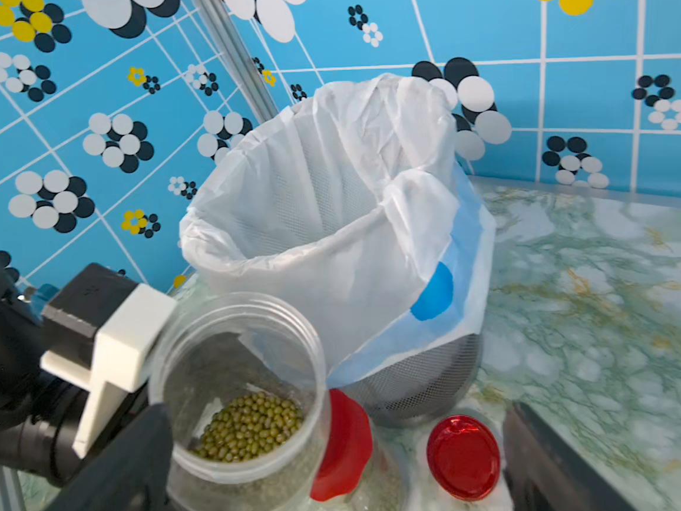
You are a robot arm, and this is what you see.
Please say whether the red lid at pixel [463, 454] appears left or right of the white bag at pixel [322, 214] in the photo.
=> Right
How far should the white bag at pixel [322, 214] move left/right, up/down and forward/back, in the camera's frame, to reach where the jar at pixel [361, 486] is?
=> Right 1.2in, down 7.4in and back 6.8in
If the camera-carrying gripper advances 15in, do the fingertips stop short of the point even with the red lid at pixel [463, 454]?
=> No
